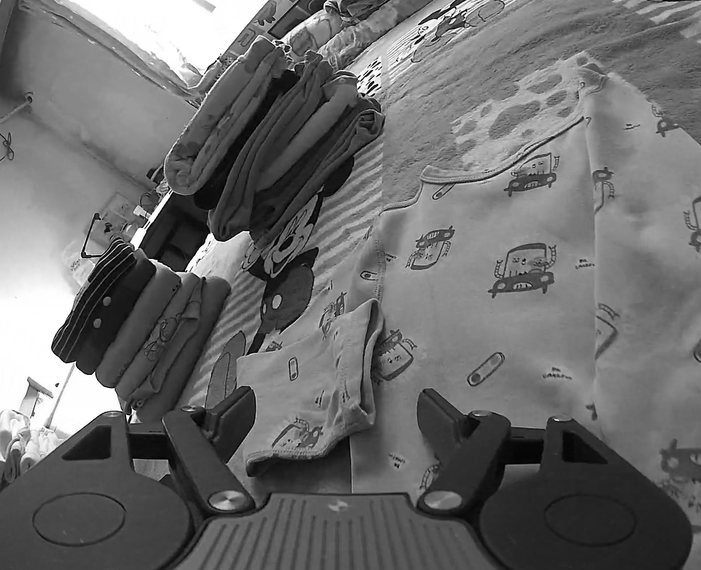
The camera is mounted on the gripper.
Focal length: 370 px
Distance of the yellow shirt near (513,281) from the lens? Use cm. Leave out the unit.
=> 16.1
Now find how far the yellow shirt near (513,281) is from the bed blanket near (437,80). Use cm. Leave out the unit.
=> 32.1
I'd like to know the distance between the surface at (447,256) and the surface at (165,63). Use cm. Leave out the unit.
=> 177.4
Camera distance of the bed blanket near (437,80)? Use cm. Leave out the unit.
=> 37.5
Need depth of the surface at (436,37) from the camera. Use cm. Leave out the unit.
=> 50.3
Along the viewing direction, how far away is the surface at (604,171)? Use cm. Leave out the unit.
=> 14.0
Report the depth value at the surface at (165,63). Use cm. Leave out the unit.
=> 132.5
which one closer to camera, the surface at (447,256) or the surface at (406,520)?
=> surface at (406,520)
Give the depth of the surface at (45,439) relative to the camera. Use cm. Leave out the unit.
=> 39.8
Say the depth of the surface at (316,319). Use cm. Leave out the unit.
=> 27.4
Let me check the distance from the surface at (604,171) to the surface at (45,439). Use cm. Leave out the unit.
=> 72.8
